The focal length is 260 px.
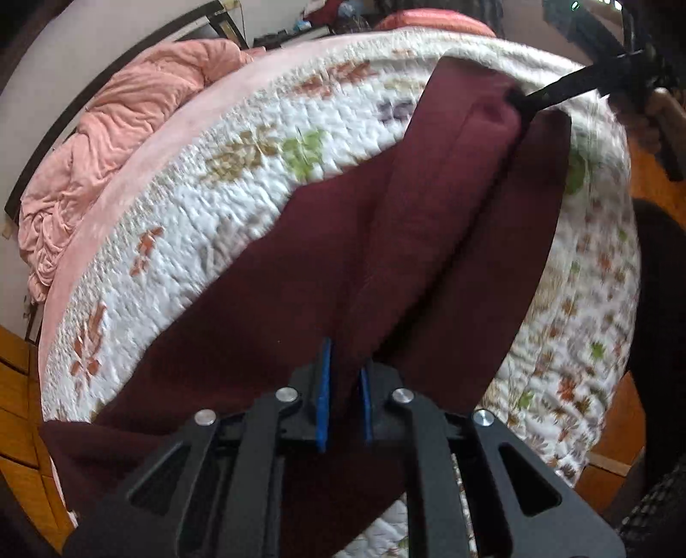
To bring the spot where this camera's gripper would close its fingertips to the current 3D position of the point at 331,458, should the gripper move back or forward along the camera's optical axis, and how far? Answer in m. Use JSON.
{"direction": "back", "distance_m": 0.024}

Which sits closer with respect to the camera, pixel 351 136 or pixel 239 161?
pixel 351 136

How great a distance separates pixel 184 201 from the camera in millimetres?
299

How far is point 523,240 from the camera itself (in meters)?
0.137

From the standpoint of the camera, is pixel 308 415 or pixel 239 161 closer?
pixel 308 415

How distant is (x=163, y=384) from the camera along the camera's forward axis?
0.126 meters

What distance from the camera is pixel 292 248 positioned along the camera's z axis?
0.536 ft

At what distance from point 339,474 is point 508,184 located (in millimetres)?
206

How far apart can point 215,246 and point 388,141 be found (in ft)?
0.661

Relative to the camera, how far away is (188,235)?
0.842 ft

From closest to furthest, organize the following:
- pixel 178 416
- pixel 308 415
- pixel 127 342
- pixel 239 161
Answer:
pixel 308 415 → pixel 178 416 → pixel 127 342 → pixel 239 161

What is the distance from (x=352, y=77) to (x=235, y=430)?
0.484 metres

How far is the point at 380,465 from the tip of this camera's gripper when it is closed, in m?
0.061

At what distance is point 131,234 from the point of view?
0.321m

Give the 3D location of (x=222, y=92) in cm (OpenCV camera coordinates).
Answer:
(-40.6, -62.8, 63.8)

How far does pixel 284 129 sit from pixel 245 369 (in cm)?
31.4

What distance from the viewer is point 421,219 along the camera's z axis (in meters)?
0.129

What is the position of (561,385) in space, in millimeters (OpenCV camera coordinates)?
(119, 57, 100)

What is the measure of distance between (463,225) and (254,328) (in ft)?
0.424

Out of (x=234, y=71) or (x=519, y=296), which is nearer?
(x=519, y=296)

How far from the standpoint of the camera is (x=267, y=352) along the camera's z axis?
13.4 centimetres

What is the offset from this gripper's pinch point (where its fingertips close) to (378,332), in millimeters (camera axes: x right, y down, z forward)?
(15, -13, -19)

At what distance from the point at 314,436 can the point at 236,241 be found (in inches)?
8.05

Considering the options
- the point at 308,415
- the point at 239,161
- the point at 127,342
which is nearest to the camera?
the point at 308,415

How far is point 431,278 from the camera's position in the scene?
12.6cm

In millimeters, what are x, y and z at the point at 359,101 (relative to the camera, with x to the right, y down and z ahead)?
(20, -246, 299)

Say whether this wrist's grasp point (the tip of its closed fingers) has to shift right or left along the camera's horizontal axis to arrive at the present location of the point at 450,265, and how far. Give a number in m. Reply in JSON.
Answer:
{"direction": "right", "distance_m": 0.057}
